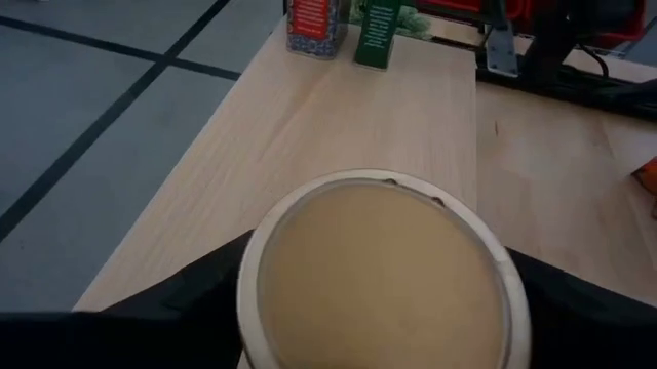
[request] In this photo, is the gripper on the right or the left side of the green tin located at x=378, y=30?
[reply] Left
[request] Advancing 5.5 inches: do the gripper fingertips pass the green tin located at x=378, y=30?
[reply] No
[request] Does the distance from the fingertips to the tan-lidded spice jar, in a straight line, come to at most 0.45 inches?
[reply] No
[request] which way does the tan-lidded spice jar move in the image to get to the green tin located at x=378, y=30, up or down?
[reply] Up
